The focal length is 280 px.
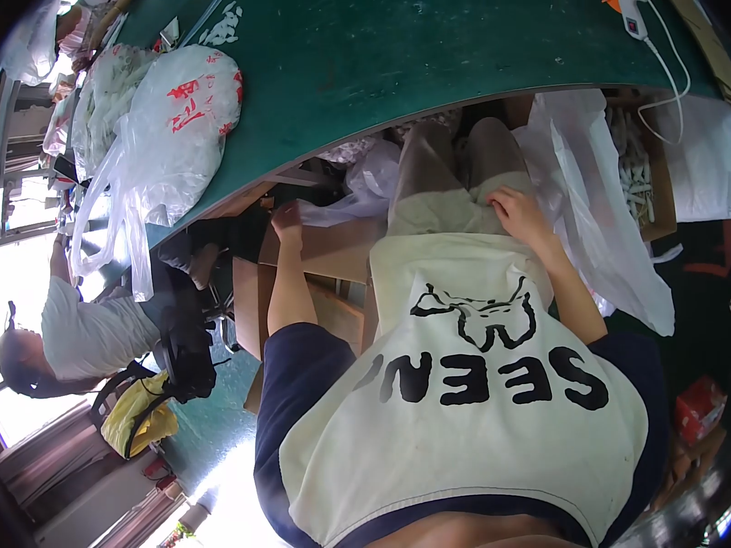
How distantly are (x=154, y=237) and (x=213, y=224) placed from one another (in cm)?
103.0

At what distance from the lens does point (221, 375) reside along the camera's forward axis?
159.0cm

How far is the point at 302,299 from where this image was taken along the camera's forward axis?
0.416 m

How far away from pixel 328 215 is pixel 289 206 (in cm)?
16.6

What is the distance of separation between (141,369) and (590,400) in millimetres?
1330

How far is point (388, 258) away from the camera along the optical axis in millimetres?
500

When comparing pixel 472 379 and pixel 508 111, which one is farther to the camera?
pixel 508 111

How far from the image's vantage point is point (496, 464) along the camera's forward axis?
11.9cm

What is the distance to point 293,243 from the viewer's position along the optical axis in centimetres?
52.3

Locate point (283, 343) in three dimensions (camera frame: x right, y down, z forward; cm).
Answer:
(-10.0, 8.4, 32.6)

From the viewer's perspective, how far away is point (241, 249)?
1437 mm

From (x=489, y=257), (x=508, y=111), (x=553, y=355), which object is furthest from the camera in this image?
(x=508, y=111)

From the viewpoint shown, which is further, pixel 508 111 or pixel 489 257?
pixel 508 111

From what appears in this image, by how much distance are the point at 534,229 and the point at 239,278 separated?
982 millimetres

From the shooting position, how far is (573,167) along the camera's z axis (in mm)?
351

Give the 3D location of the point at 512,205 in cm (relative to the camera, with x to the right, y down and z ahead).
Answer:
(22.4, -10.6, 38.0)

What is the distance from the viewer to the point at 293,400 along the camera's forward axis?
0.756ft

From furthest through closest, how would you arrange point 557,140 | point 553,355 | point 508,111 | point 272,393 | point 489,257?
point 508,111 > point 489,257 > point 557,140 > point 272,393 > point 553,355

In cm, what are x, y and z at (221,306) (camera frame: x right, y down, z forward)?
(-69.3, 15.6, 122.6)

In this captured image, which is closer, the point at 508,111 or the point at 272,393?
the point at 272,393

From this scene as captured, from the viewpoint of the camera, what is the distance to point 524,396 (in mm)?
151

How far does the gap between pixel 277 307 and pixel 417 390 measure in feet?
0.882

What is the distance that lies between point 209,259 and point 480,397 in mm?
1399
